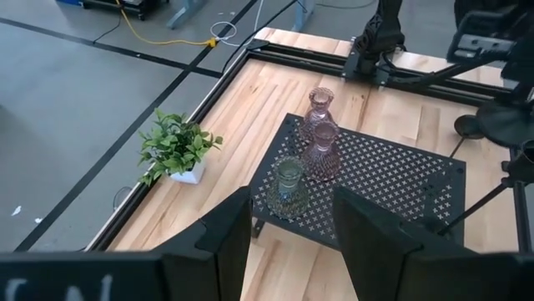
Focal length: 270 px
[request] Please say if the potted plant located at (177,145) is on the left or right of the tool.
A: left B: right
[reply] A
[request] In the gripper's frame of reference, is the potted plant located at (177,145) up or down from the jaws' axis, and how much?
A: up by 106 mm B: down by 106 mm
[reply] B
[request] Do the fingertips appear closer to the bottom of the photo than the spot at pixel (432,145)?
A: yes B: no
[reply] A
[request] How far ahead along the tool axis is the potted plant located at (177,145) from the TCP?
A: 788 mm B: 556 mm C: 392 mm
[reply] C
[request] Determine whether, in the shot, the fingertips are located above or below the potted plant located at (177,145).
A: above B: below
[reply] B
